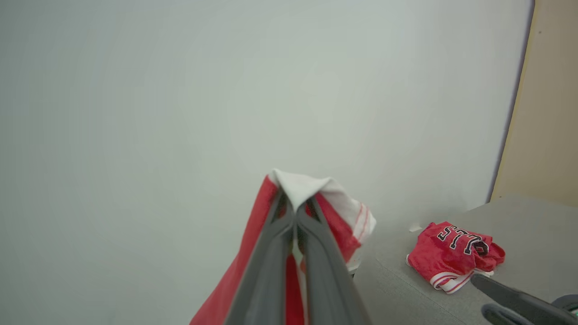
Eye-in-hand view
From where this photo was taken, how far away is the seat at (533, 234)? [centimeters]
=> 60.4
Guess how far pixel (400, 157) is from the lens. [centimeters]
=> 90.6
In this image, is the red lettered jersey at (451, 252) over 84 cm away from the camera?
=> no
